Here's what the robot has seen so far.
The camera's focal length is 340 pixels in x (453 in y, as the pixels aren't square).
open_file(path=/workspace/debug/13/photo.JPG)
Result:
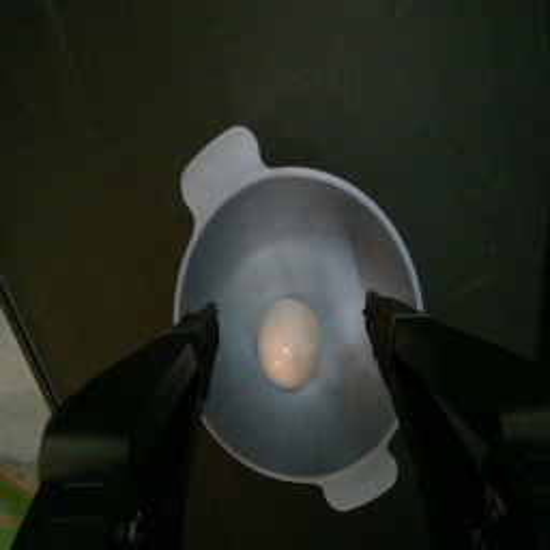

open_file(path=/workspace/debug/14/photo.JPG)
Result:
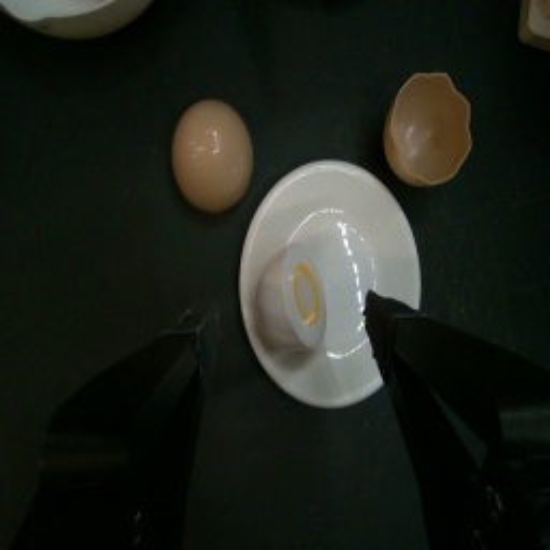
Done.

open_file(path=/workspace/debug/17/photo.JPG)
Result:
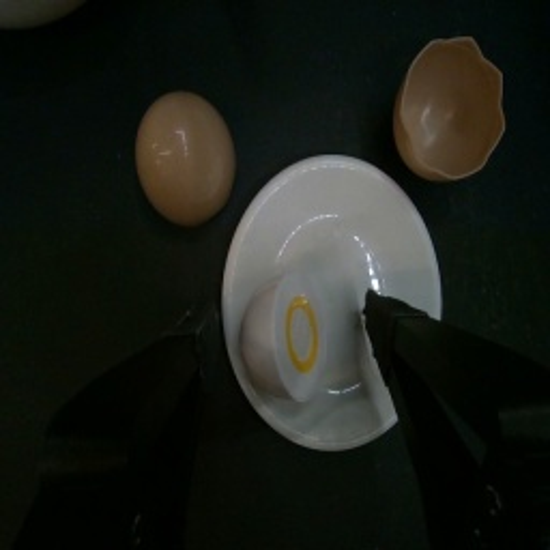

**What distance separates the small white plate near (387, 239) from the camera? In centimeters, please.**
It's about 15.5 cm away.

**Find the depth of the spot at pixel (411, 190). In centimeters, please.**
I'd say 16.6 cm.

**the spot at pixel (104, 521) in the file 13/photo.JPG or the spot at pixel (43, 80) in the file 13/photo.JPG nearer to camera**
The spot at pixel (104, 521) in the file 13/photo.JPG is closer to the camera.

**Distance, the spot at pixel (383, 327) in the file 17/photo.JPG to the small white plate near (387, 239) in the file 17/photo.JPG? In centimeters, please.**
Looks like 4.0 cm.

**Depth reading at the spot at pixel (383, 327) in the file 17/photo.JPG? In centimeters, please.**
I'd say 12.7 cm.

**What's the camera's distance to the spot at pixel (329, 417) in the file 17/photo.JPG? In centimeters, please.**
Depth: 15.1 cm.

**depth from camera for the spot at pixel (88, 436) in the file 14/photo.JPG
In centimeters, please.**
It's roughly 7.0 cm from the lens.

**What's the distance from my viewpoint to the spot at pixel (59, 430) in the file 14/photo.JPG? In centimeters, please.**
It's about 7.1 cm away.

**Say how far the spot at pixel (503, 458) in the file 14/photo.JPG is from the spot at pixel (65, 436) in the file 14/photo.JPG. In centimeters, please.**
Around 9.3 cm.

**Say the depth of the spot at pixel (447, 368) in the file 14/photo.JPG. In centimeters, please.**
8.8 cm.

